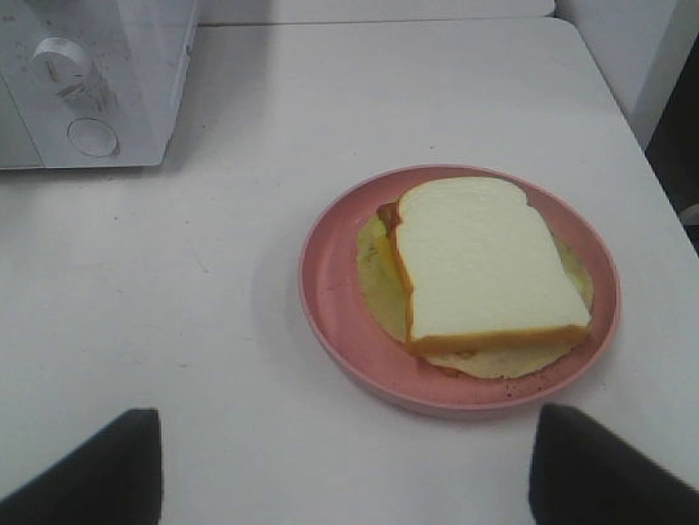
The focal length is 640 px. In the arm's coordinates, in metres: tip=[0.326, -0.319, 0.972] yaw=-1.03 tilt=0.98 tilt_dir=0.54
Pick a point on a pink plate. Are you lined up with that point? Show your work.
Pink plate: at (343, 323)
Where the gripper would land, going straight down: below the image
Offset right in the image ≈ 0.004 m
Offset up in the image ≈ 0.184 m
Image right, in the arm's axes = (cos(yaw), sin(yaw)) = (cos(-1.03), sin(-1.03)) = (0.515, -0.857)
Image up, in the arm's axes = (-sin(yaw), cos(yaw)) = (0.857, 0.515)
Move = offset right · image right + offset up · image up = 0.004 · (0.515, -0.857) + 0.184 · (0.857, 0.515) = (0.160, 0.091) m
New position = tip + move = (0.326, -0.319) + (0.160, 0.091) = (0.486, -0.228) m
Distance to move = √(0.160² + 0.091²) = 0.184 m
Lined up (within 0.02 m)? 0.184 ≥ 0.02, so no
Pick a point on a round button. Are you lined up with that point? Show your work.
Round button: at (93, 136)
Where the gripper would land, going straight down: below the image
Offset right in the image ≈ -0.182 m
Offset up in the image ≈ 0.333 m
Image right, in the arm's axes = (cos(yaw), sin(yaw)) = (cos(-1.03), sin(-1.03)) = (0.515, -0.857)
Image up, in the arm's axes = (-sin(yaw), cos(yaw)) = (0.857, 0.515)
Move = offset right · image right + offset up · image up = -0.182 · (0.515, -0.857) + 0.333 · (0.857, 0.515) = (0.192, 0.327) m
New position = tip + move = (0.326, -0.319) + (0.192, 0.327) = (0.518, 0.008) m
Distance to move = √(0.192² + 0.327²) = 0.379 m
Lined up (within 0.02 m)? 0.379 ≥ 0.02, so no
